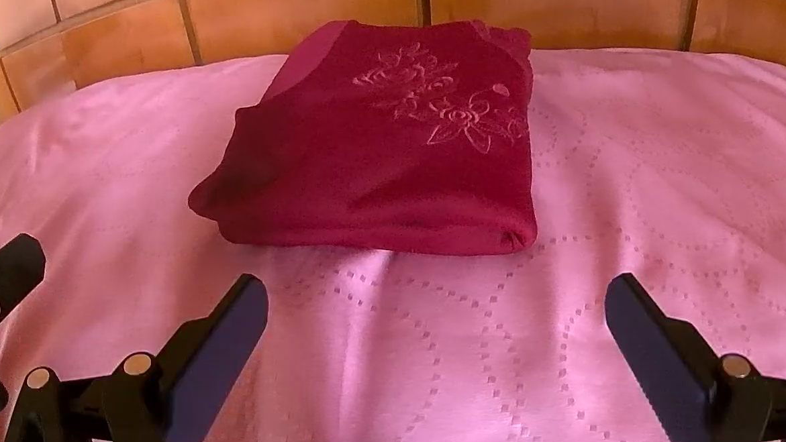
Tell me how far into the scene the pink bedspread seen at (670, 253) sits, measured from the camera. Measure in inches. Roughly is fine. 9 inches, roughly.
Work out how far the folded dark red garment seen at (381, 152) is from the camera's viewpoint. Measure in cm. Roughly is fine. Its depth is about 25 centimetres.
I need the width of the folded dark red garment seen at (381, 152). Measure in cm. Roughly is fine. 21 centimetres
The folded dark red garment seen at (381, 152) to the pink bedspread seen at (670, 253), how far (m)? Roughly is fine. Around 0.20 metres, point to point.
